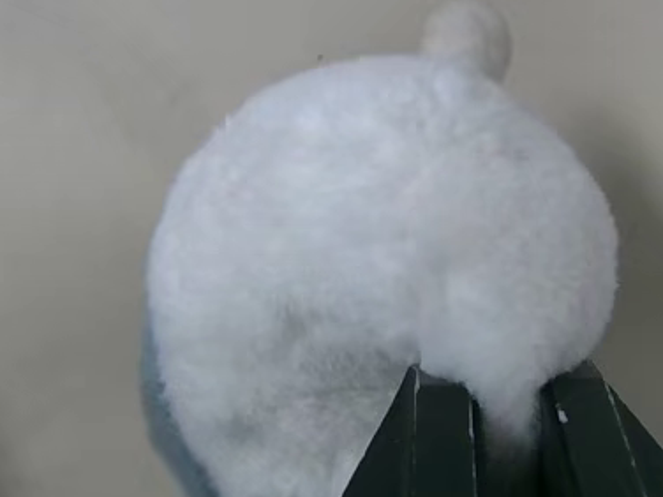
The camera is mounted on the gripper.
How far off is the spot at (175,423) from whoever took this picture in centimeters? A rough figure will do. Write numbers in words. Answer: ten centimetres
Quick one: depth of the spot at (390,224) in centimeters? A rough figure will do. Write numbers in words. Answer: eight centimetres
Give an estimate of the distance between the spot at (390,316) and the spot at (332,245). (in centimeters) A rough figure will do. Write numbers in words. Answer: one centimetre
